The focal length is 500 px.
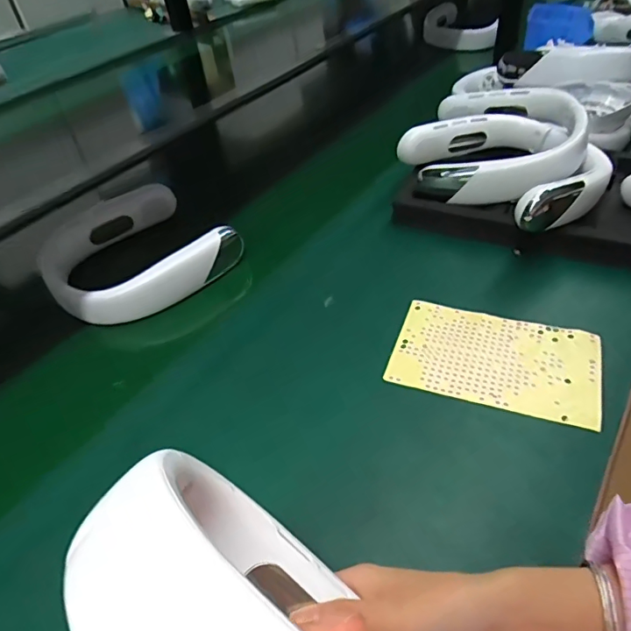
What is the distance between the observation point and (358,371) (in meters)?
0.47

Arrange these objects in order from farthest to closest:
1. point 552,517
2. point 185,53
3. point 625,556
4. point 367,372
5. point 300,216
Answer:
point 185,53, point 300,216, point 367,372, point 552,517, point 625,556

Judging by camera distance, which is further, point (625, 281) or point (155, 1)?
point (155, 1)

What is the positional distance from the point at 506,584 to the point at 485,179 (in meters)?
0.46

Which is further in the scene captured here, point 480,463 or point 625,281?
point 625,281

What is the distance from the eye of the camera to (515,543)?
0.35 meters

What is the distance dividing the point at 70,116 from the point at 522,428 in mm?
1668

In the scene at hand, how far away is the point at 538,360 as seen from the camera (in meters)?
0.46

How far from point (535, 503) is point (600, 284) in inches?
11.82

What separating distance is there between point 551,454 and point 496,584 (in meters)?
0.16

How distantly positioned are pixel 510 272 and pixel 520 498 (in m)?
0.30

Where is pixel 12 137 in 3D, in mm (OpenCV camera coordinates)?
(-854, -504, 1484)

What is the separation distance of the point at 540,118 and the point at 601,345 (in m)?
0.35

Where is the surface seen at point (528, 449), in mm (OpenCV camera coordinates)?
(178, 111, 398)

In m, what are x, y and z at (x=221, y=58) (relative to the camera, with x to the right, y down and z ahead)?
(-0.435, -1.203, 2.407)

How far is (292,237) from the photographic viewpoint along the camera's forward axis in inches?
26.36

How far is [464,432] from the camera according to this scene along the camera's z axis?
0.41 metres

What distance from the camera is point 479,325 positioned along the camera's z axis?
49.6cm

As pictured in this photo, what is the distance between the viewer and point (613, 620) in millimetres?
269

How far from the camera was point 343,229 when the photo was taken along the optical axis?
2.067 feet

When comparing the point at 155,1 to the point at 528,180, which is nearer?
the point at 528,180

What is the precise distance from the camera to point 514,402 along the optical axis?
16.68 inches

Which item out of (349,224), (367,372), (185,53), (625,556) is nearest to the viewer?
(625,556)
